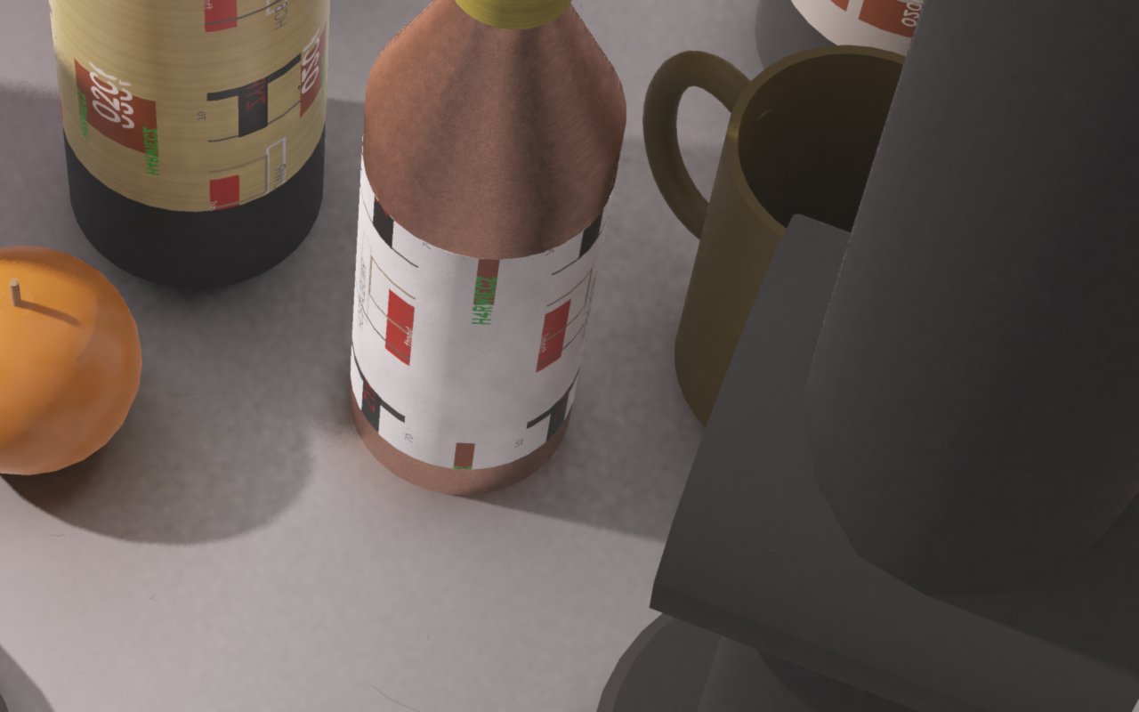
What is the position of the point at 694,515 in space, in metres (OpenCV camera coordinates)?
(0.025, 0.032, 0.533)

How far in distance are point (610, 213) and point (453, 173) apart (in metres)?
0.184

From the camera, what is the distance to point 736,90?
73.3cm

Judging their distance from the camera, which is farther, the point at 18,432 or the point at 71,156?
the point at 71,156

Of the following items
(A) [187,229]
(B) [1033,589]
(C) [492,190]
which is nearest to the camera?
(B) [1033,589]

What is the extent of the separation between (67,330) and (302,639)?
0.106 metres

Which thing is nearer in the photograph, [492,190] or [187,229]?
[492,190]

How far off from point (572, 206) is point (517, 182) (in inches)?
0.75

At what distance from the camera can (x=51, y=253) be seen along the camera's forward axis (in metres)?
0.732

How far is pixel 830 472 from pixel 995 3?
6.64 inches

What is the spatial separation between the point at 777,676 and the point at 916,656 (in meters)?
0.066

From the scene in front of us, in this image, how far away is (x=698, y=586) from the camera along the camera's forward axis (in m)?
0.544

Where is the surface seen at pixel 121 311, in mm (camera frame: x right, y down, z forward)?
(-122, -12, 732)

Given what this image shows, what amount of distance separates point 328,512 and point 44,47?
184 millimetres

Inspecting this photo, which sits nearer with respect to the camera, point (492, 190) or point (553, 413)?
point (492, 190)

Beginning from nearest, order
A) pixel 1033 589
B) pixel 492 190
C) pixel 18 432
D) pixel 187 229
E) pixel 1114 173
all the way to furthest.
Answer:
pixel 1114 173 < pixel 1033 589 < pixel 492 190 < pixel 18 432 < pixel 187 229

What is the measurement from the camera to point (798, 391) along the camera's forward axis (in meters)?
0.527

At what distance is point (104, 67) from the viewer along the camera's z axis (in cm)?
71.0

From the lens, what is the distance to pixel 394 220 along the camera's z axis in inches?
26.15

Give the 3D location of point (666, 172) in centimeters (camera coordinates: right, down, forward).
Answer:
(2.8, -5.4, 78.4)

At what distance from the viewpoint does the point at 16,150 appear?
810 mm

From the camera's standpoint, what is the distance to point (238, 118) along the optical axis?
725 millimetres

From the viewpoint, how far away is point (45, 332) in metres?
0.712
